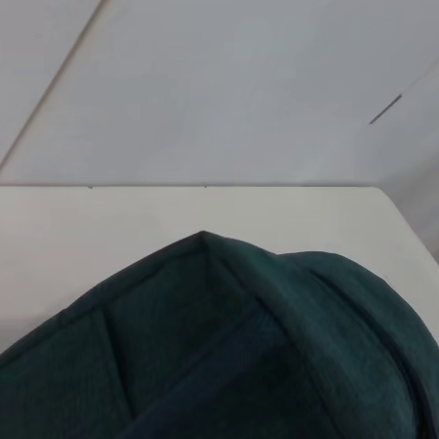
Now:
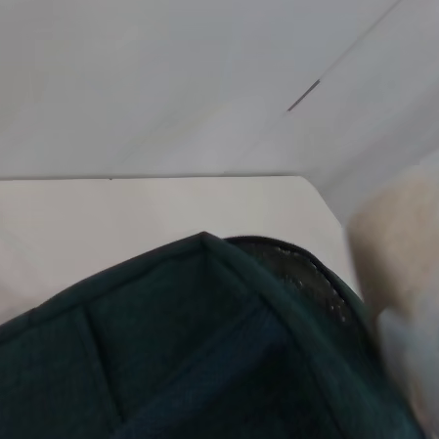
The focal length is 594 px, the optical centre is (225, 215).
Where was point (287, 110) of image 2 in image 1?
[369, 124]
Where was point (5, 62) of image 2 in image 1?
[134, 82]
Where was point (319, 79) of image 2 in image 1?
[401, 94]
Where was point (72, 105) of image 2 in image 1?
[182, 119]
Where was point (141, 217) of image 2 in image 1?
[231, 221]
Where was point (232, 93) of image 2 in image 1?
[319, 107]
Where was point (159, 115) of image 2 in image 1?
[253, 128]
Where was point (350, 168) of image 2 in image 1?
[425, 180]
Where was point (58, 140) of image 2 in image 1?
[166, 150]
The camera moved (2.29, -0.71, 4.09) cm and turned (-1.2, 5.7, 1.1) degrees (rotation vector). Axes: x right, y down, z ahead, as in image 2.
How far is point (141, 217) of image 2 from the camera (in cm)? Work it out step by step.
In image 1: (231, 221)
Lens distortion: small
With the camera's turn undone = (231, 221) rotated by (1.2, -5.7, -1.1) degrees = (172, 209)
Disparity in x = 172 - 141 = 31 px
Pixels from centre = 172 - 225 = -53 px
Depth = (focal length * move right - pixels from centre * move ahead) / disparity = (594 * 2.29 - (-53) * 4.09) / 31 = (1360.26 - (-216.77)) / 31 = 1577.03 / 31 = 50.9 cm
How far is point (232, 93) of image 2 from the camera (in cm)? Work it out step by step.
In image 1: (319, 107)
Lens distortion: small
With the camera's turn undone = (319, 107) rotated by (1.2, -5.7, -1.1) degrees = (257, 94)
Disparity in x = 257 - 232 = 25 px
Pixels from centre = 257 - 225 = 32 px
Depth = (focal length * move right - pixels from centre * move ahead) / disparity = (594 * 2.29 - 32 * 4.09) / 25 = (1360.26 - 130.88) / 25 = 1229.38 / 25 = 49.2 cm
